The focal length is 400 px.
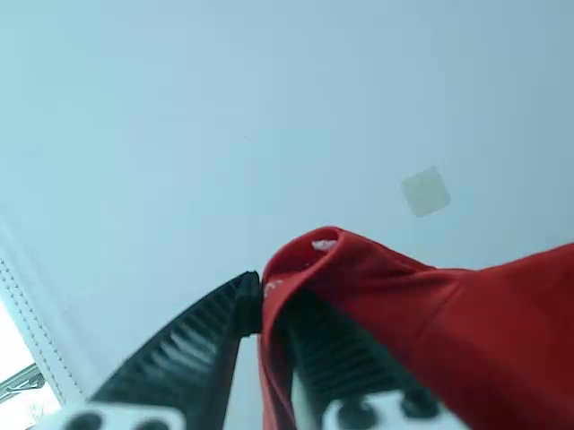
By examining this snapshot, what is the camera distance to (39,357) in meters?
0.652

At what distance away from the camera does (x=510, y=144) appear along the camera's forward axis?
2.020ft

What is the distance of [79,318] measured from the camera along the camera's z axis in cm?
66.2

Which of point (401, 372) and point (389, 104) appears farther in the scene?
point (389, 104)

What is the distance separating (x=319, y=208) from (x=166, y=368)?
1.822 feet

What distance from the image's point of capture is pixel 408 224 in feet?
2.039

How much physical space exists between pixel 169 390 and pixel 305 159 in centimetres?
58.0

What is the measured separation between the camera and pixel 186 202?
2.165 feet

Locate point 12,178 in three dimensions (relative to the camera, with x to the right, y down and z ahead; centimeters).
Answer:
(-46.5, -6.4, 69.0)

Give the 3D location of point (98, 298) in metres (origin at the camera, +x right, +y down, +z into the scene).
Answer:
(-0.305, 0.134, 0.661)

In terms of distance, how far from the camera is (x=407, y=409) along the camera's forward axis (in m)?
0.075

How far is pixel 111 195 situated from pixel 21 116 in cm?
21.6

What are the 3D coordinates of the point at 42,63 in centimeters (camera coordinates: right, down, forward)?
(-41.9, -26.4, 70.0)

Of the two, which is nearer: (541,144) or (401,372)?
(401,372)

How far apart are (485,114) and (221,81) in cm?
42.1

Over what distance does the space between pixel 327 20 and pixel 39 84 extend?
503 mm

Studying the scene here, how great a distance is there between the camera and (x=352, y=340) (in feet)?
0.327

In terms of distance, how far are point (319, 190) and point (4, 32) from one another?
623 millimetres

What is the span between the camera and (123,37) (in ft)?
2.268

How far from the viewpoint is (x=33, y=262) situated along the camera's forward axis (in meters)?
0.675
